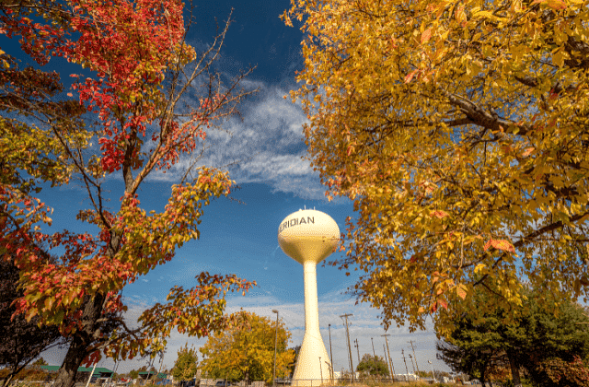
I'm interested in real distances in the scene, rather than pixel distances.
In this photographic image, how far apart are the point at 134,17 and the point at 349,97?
3.95 meters

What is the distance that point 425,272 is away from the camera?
565 centimetres

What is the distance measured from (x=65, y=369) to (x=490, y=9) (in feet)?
23.2

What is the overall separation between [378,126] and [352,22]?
1989mm

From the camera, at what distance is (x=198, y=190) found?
3.92 metres

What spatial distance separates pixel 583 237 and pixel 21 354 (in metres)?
21.2

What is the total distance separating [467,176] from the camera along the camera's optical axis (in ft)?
14.5

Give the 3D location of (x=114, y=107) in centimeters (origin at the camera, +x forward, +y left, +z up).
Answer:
(443, 277, 132)

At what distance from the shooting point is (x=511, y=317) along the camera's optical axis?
6227 millimetres

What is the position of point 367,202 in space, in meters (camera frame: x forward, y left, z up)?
(5.21, -1.32, -0.16)

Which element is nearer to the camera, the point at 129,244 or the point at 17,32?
the point at 129,244

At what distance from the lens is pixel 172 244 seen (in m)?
3.75

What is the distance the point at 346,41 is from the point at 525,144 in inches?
136

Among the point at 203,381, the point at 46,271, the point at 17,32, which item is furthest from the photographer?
the point at 203,381

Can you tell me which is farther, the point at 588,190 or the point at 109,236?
the point at 109,236

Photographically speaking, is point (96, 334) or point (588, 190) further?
point (96, 334)

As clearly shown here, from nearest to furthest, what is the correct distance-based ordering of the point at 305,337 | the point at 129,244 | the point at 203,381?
the point at 129,244, the point at 305,337, the point at 203,381

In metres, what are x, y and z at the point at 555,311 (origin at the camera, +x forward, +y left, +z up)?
(5.86, -5.31, -2.41)

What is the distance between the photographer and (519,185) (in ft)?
11.8

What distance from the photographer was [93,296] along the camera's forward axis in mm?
3541

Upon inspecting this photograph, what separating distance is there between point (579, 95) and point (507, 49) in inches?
41.2

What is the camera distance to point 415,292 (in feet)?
14.2

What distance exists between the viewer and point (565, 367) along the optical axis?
18.1m
